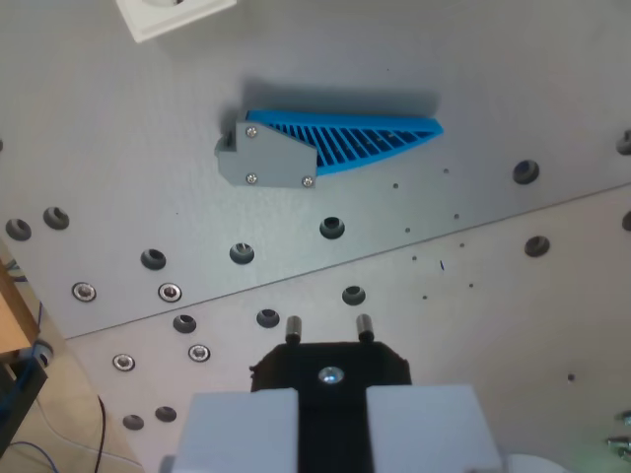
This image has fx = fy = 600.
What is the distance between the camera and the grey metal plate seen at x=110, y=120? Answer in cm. 40.1
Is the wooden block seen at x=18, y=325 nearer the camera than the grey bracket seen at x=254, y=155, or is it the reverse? grey bracket
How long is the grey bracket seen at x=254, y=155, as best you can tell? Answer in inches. 2.4
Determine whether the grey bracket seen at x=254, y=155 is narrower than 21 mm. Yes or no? No
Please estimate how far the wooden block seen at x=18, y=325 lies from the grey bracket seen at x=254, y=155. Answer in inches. 10.0
